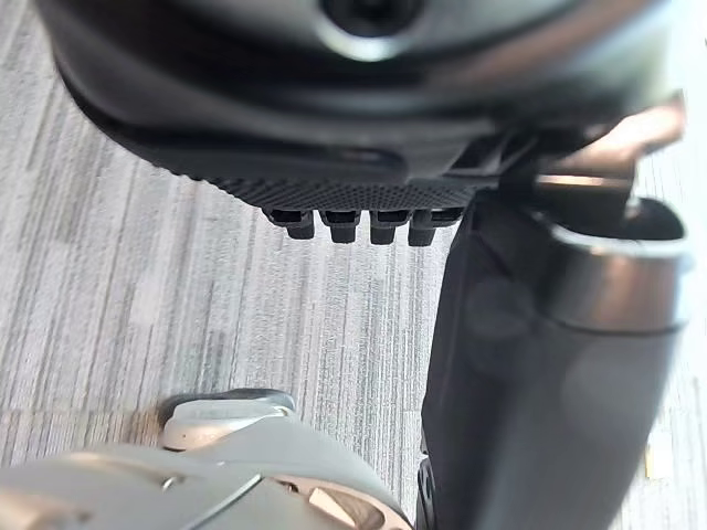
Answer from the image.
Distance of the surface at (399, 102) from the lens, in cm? 4.2 cm.
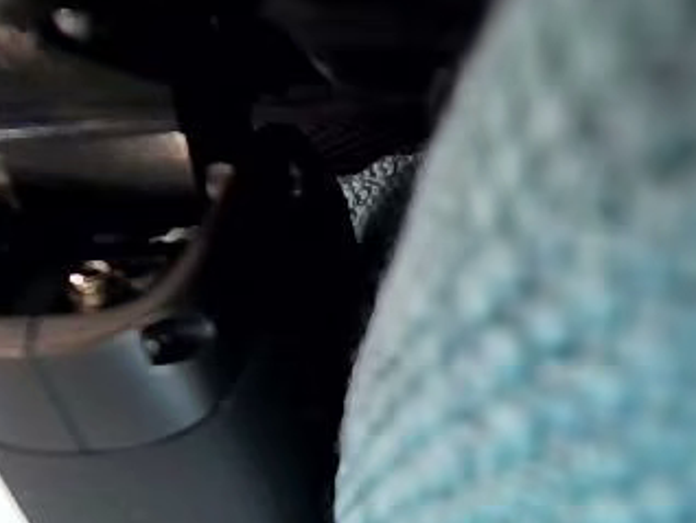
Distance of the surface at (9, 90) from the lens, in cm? 6.2 cm.
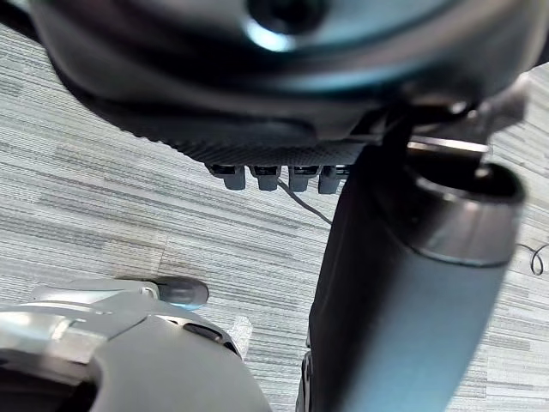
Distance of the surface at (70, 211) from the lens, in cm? 53.2 cm.
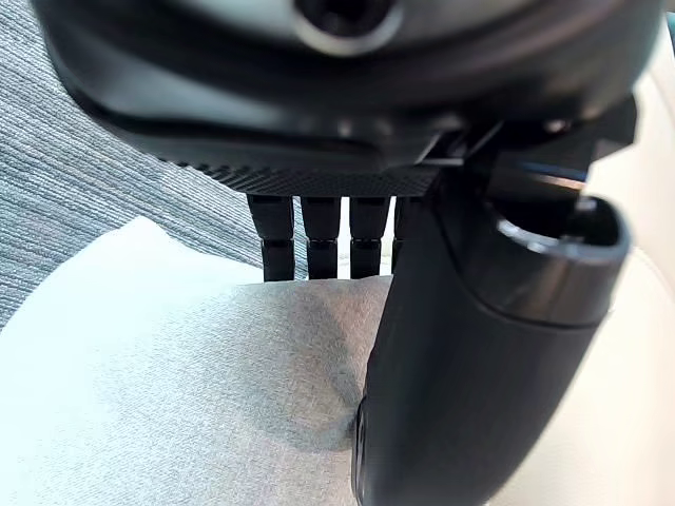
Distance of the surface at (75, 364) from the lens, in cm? 10.4 cm.
